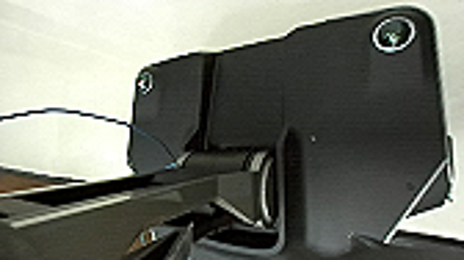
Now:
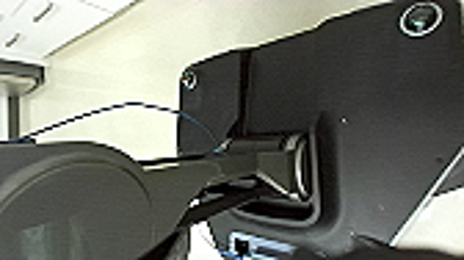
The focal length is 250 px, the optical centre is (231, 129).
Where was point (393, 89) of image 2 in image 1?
[365, 108]
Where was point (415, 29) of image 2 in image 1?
[388, 44]
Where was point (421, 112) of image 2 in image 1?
[393, 133]
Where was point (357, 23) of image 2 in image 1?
[329, 33]
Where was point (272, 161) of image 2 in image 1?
[233, 185]
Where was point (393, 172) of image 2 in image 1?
[364, 198]
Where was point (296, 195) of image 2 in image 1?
[260, 222]
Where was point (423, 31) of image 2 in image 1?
[396, 48]
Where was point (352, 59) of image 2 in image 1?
[323, 72]
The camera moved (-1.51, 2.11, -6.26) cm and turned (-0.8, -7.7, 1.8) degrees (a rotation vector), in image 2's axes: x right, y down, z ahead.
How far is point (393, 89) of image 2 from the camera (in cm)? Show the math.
Same point in image 1: (365, 108)
Lens distortion: small
Corrected for the turn = (365, 108) rotated by (0.8, 7.7, -1.8) degrees = (411, 97)
Disparity in x = 411 - 393 = 18 px
Pixels from centre = 411 - 231 = 180 px
Depth = (focal length * move right - pixels from centre * move ahead) / disparity = (250 * (-1.51) - 180 * (-6.26)) / 18 = (-377.5 - (-1126.8)) / 18 = 749.3 / 18 = 41.6 cm
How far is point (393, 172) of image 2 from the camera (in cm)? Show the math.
Same point in image 1: (364, 198)
Lens distortion: small
Corrected for the turn = (364, 198) rotated by (0.8, 7.7, -1.8) degrees = (412, 195)
Disparity in y = 195 - 172 = 23 px
Pixels from centre = 195 - 129 = 66 px
Depth = (focal length * move down - pixels from centre * move ahead) / disparity = (250 * 2.11 - 66 * (-6.26)) / 23 = (527.5 - (-413.16)) / 23 = 940.66 / 23 = 40.9 cm
